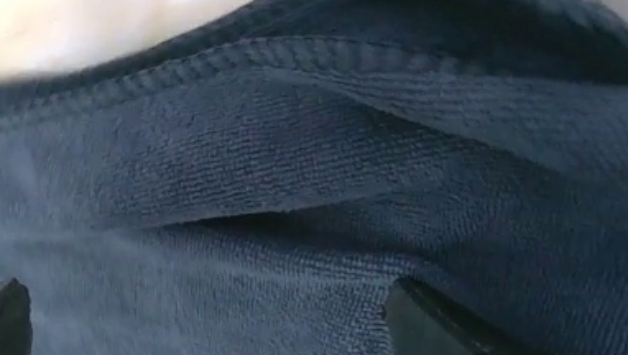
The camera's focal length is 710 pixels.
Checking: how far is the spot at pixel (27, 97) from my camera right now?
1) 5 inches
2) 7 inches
2)
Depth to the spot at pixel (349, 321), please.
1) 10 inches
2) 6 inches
2)
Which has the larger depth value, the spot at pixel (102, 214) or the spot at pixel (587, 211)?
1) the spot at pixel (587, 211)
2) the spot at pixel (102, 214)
2)
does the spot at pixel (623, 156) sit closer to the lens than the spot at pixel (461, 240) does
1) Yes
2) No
1)
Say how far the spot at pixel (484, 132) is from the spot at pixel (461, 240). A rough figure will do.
1 inch.
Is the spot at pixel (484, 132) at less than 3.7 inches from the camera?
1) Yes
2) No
2)
